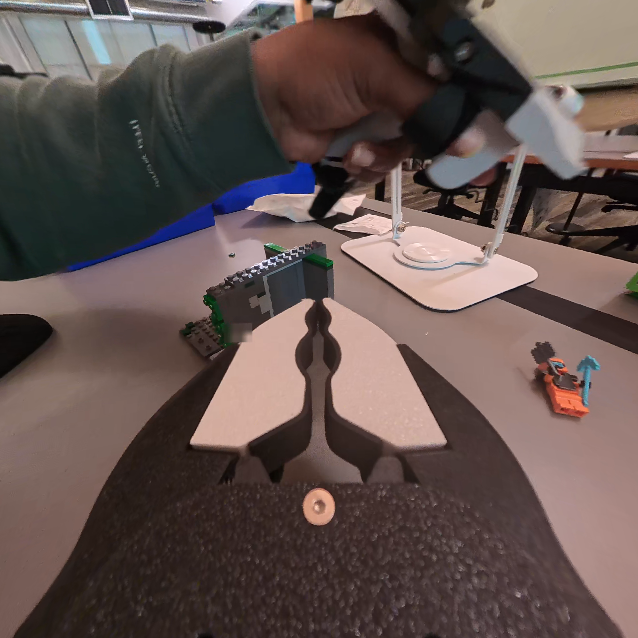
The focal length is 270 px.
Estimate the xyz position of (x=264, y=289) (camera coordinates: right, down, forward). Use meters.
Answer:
(-0.044, -0.024, 0.219)

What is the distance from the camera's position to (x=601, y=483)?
0.478ft

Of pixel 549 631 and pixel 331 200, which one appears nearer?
pixel 549 631

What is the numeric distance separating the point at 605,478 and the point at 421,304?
18.4 centimetres

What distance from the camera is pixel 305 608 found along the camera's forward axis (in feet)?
0.127

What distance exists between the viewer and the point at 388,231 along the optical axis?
0.462 metres

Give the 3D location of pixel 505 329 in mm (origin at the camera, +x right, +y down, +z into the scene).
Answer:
(174, 10, 250)

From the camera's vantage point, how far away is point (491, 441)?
0.212ft

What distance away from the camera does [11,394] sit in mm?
230

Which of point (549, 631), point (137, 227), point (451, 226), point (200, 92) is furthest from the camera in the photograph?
point (451, 226)

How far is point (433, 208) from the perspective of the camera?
2.324 metres

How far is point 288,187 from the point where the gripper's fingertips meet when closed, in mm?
661

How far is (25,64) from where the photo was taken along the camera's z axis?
14.394ft

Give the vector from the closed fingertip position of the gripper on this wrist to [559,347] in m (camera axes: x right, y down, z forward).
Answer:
(0.203, 0.033, 0.083)

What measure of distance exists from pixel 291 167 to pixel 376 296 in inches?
6.66

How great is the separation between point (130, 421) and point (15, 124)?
0.199 m

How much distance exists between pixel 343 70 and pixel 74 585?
0.653 feet

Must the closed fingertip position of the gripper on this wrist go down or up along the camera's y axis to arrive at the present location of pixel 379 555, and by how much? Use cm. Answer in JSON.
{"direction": "down", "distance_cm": 4.7}

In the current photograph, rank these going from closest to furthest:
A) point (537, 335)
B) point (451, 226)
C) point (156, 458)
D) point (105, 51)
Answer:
point (156, 458), point (537, 335), point (451, 226), point (105, 51)

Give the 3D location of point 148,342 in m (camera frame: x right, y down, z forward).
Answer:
(-0.175, 0.024, 0.274)

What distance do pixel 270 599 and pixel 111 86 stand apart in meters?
0.239

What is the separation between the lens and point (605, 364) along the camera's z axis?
210 mm

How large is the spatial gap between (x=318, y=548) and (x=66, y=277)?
0.555m

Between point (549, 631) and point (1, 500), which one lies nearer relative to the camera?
point (549, 631)

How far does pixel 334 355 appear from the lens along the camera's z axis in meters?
0.095

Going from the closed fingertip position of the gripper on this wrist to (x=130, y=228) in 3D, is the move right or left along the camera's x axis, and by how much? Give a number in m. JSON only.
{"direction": "left", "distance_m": 0.144}
